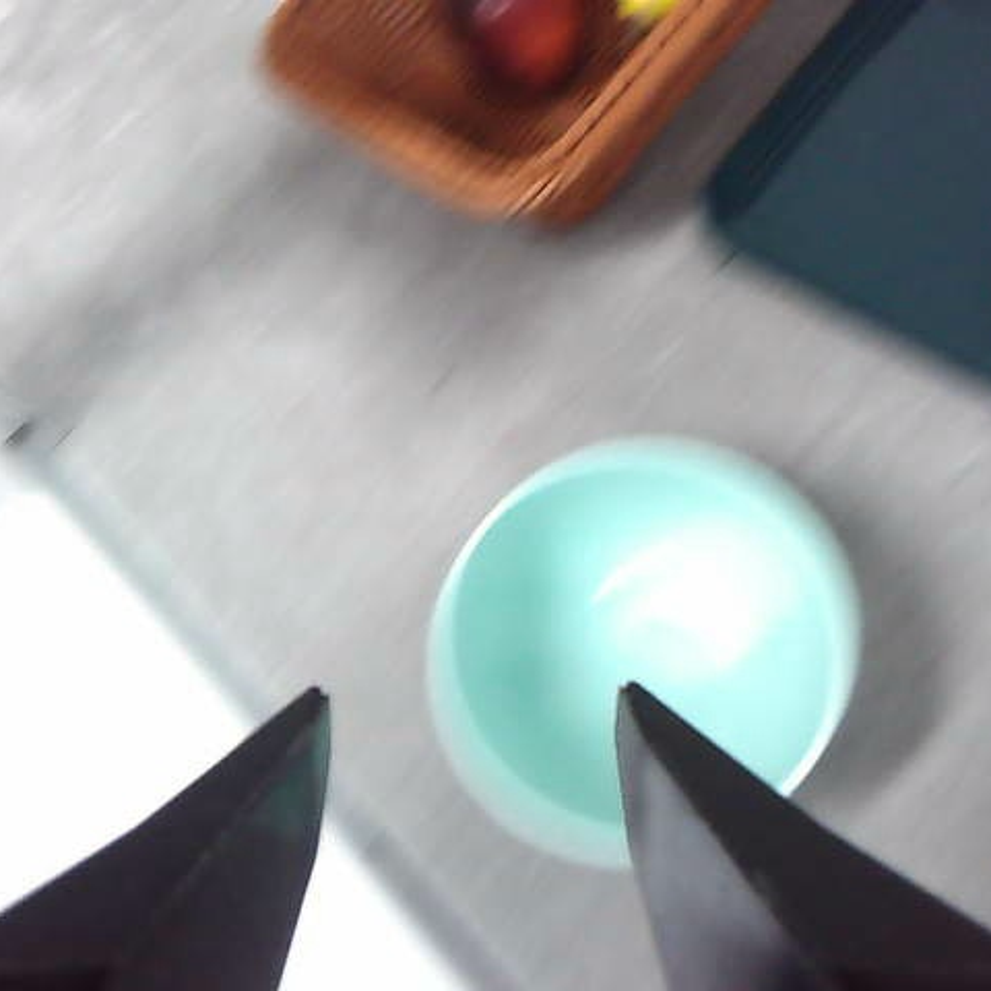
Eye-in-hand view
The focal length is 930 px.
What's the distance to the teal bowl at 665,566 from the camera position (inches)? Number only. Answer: 13.0
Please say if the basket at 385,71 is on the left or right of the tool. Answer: left
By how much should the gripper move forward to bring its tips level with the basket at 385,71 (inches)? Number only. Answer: 15.3
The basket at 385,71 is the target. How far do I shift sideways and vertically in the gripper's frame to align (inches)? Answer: left: 1.6; up: 3.9
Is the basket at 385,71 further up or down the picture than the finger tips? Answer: up
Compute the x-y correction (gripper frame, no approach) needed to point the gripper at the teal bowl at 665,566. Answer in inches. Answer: right: 2.7; down: 2.8
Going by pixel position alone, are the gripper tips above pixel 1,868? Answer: yes
